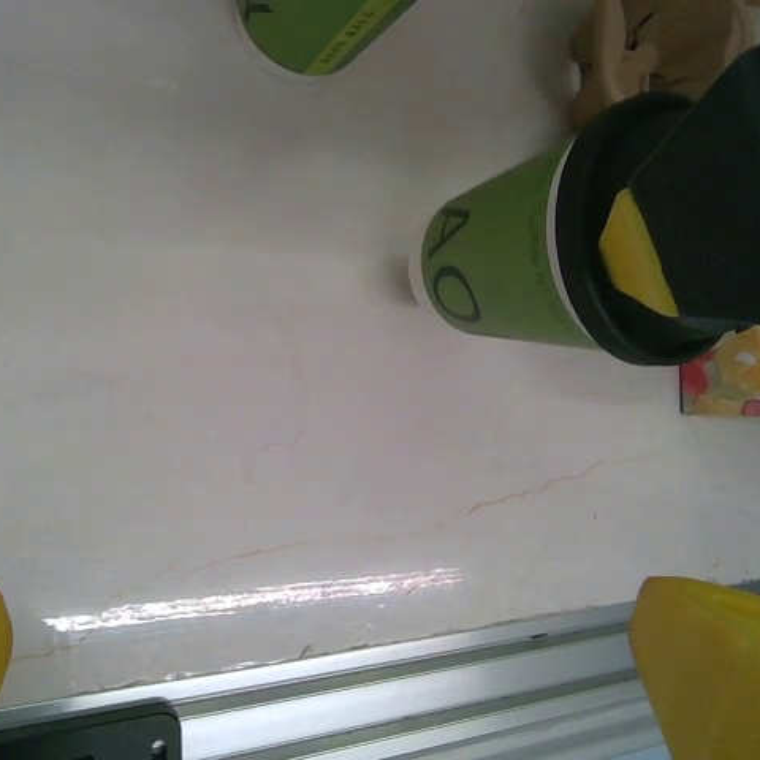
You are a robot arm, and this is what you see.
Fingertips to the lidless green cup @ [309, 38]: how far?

approximately 24.7 cm

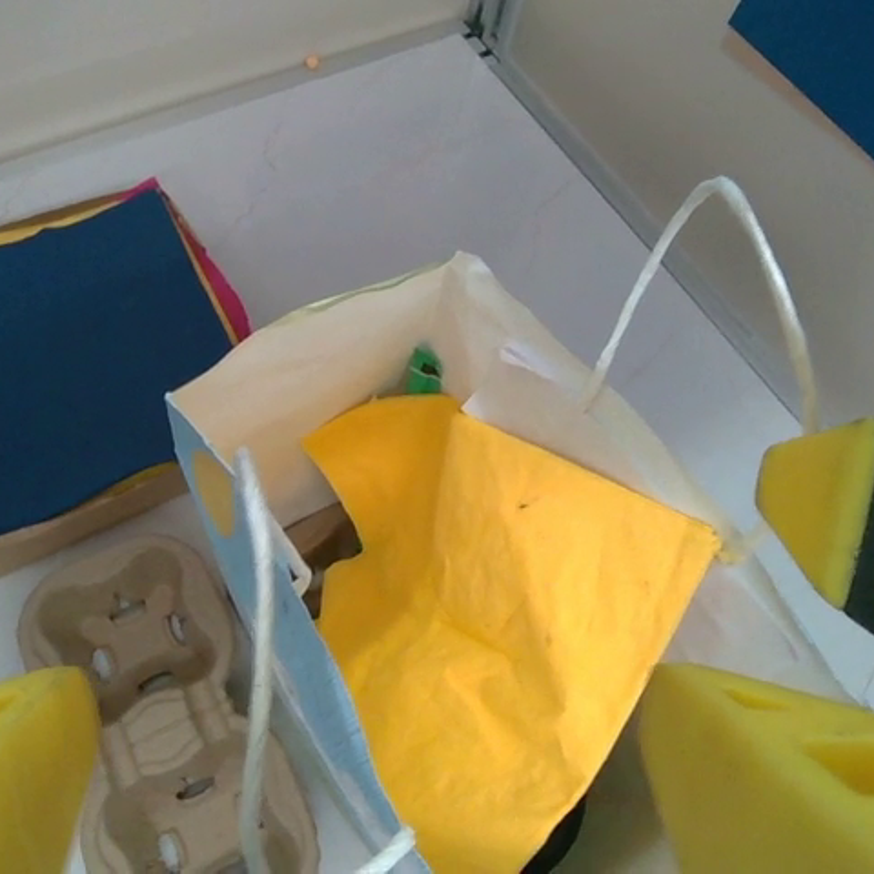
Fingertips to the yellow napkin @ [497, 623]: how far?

approximately 17.5 cm

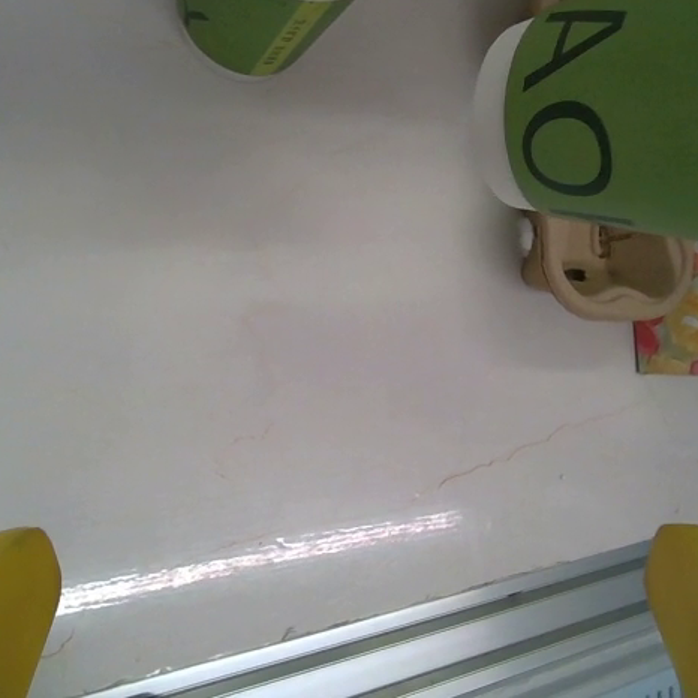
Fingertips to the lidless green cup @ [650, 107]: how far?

approximately 12.1 cm

